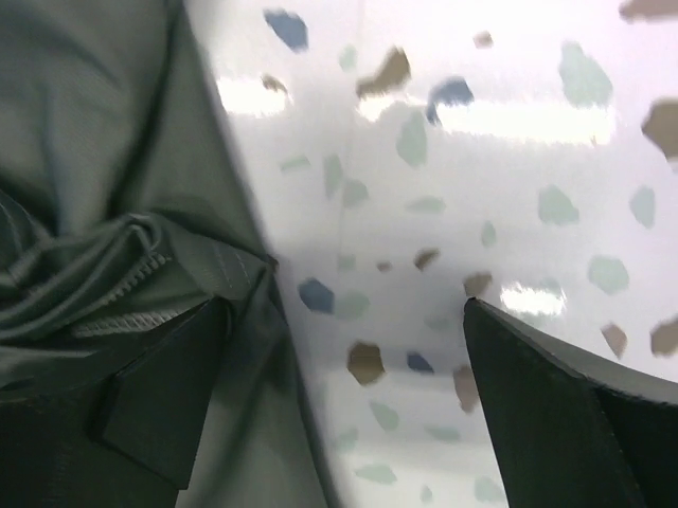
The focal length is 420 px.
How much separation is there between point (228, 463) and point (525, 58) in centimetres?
18.0

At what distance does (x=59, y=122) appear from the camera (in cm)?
13.4

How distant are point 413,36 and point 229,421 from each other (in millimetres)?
149

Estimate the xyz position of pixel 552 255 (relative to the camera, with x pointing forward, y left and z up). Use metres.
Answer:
(0.143, -0.071, 0.002)

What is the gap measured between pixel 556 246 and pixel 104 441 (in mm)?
140

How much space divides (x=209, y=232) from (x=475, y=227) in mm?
93

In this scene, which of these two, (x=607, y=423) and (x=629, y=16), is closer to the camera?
(x=607, y=423)

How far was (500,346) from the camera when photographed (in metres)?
0.116

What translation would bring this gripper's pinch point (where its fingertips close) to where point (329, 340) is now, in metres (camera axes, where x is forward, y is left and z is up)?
(0.011, 0.005, -0.013)

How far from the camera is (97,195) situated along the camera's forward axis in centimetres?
13.8

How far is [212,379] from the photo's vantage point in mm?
135

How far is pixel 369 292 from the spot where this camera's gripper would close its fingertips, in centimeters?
1.2

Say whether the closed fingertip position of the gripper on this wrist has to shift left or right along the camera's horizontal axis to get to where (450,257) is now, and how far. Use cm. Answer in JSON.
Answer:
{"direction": "right", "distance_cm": 3.8}

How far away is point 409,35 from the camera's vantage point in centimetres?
13.0

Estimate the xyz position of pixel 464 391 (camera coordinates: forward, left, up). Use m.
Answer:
(0.161, -0.045, -0.050)

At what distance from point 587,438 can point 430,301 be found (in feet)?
0.265

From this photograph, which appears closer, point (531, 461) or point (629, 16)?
point (531, 461)

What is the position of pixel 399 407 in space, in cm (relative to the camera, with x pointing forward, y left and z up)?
(16.5, -2.1, -5.9)

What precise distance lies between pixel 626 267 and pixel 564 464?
0.088m

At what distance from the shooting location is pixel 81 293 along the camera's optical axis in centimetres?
14.1

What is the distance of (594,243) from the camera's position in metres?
0.141

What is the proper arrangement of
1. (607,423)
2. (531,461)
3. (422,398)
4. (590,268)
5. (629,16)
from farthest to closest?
(422,398) > (590,268) > (629,16) > (531,461) > (607,423)

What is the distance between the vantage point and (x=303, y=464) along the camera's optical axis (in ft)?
0.541

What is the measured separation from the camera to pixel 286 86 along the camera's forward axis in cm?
13.8

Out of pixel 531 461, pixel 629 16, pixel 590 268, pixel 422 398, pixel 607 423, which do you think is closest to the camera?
pixel 607 423

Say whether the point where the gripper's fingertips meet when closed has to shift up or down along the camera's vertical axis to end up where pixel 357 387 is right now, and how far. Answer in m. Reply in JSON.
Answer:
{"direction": "down", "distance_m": 0.033}

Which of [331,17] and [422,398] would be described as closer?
[331,17]
